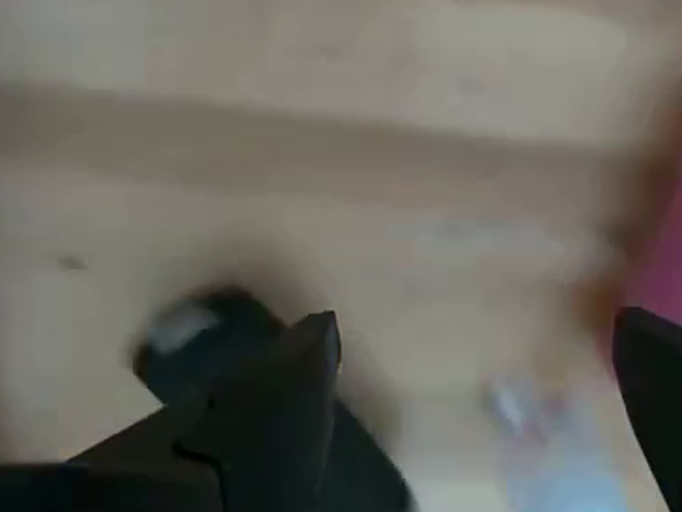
From the hand's current position, the white bottle at (559, 464) is to the right.
On the wrist cam picture, the white bottle at (559, 464) is away from where the fingers aim, vertically, by thirteen centimetres down.
The range from the camera to the white bottle at (559, 464) is twenty-six centimetres.
